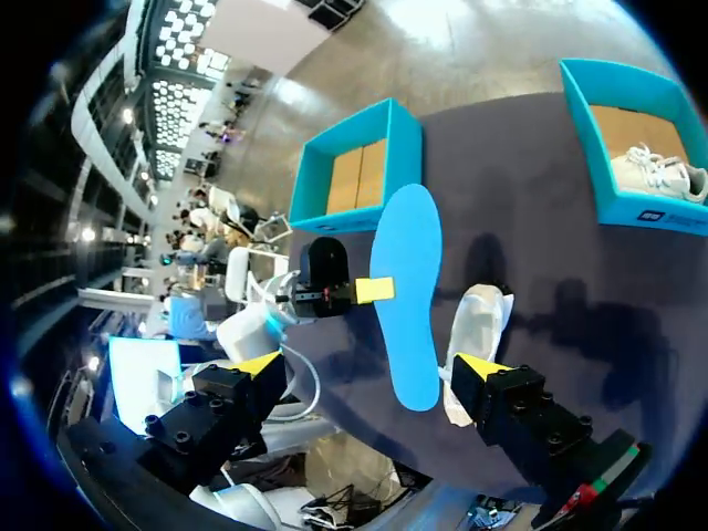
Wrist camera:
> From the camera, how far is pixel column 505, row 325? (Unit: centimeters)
38.3 cm
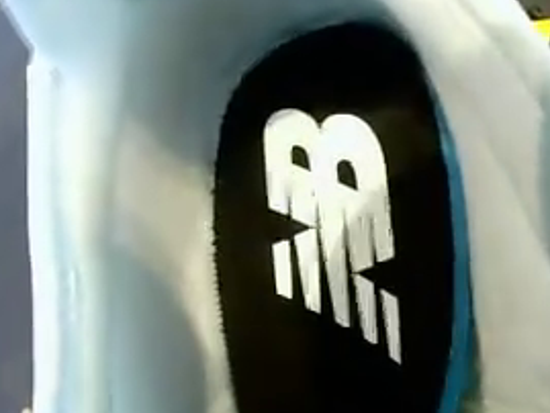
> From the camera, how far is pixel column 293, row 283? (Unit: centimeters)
9.6 cm
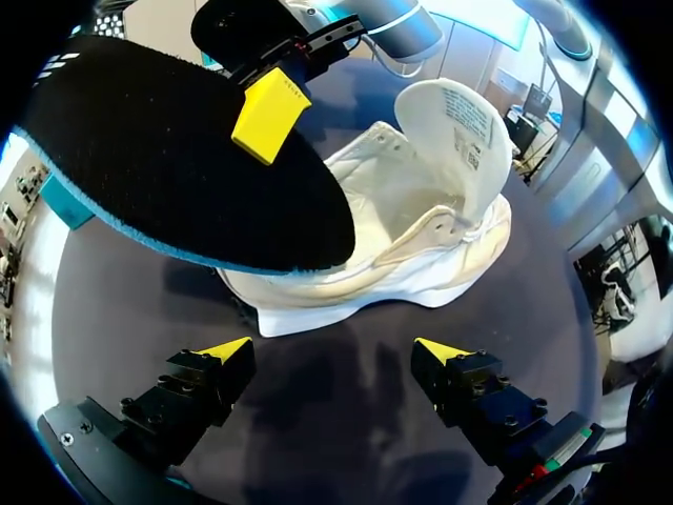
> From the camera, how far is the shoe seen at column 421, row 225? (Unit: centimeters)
9.7 cm
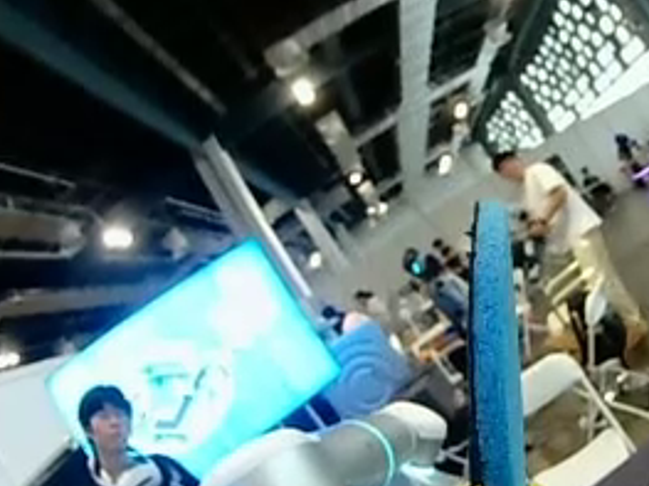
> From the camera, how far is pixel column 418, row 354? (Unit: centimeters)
430.3 cm
